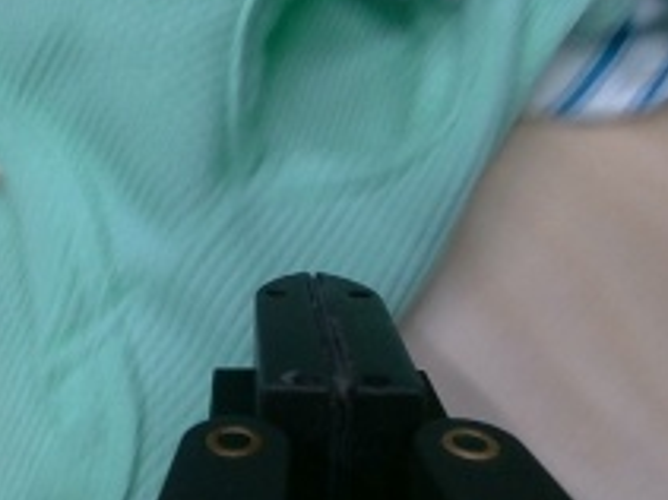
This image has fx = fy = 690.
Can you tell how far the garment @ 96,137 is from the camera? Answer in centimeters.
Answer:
12.6cm.
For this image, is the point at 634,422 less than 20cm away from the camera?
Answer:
Yes.
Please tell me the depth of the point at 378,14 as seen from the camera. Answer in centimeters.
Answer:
14.7cm.
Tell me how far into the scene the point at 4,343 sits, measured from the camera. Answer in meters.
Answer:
0.106m.
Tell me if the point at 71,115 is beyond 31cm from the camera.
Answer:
No.
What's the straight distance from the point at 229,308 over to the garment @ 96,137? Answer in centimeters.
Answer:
4.6cm.
